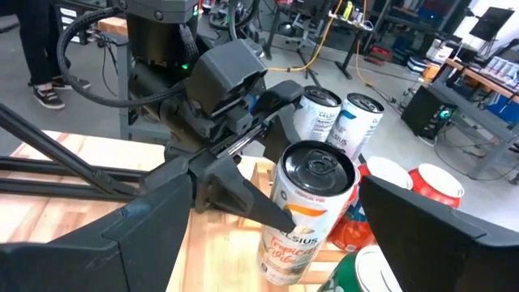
Query: In the camera image, with column numbers increasing rightward, does the green can at column 362, row 274 have a smaller or larger column number than the gripper?
Result: larger
Query: If the silver can at column 318, row 109 should be pushed away from the red-and-white can at column 435, row 183, do the fingers go on its left or right side in the camera image?
Result: right
Query: If a photographer sorted just the green can at column 362, row 274 and the silver can at column 318, row 109 into near and far layers, would the silver can at column 318, row 109 go in the background or the foreground?
Result: the background
Query: If the image is read out row by row starting from the top, is the red-and-white can at column 435, row 183 reached before the green can at column 362, row 274?
Result: yes
Query: Pulling a string tight with the red-and-white can at column 435, row 183 as the anchor and the silver can at column 318, row 109 as the far end, which way does it stretch in the image, left or right?
Result: left
Query: Which direction, right or left, do you sweep the green can at column 362, row 274 to get it farther from the gripper, as the camera sees it?
Result: right
